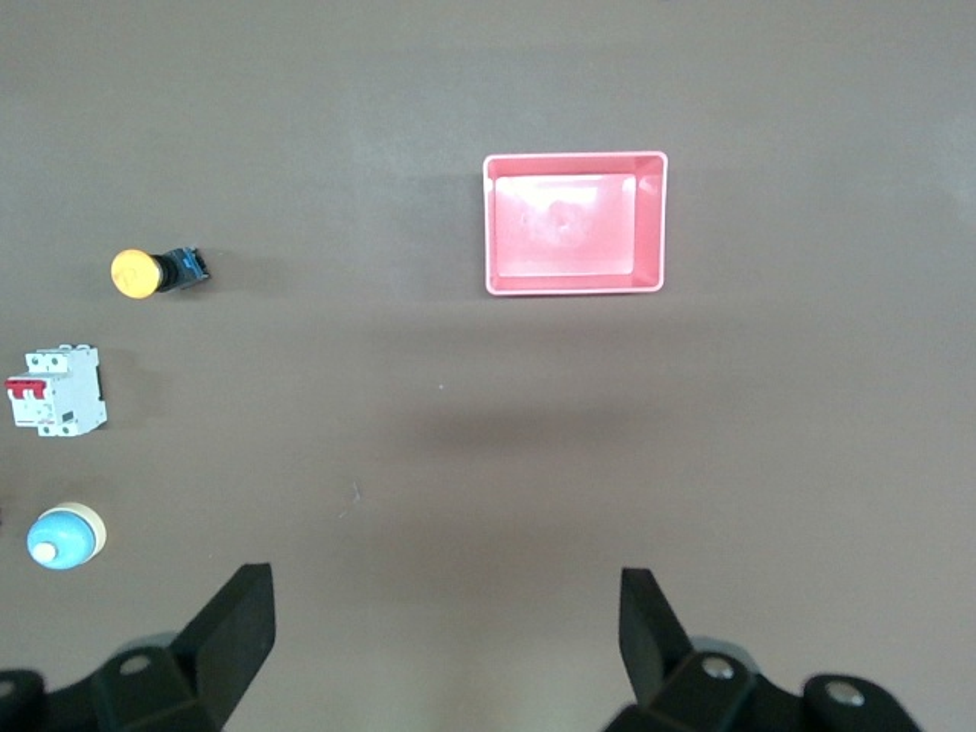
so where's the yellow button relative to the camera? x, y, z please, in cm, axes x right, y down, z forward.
-28.4, -7.5, 47.0
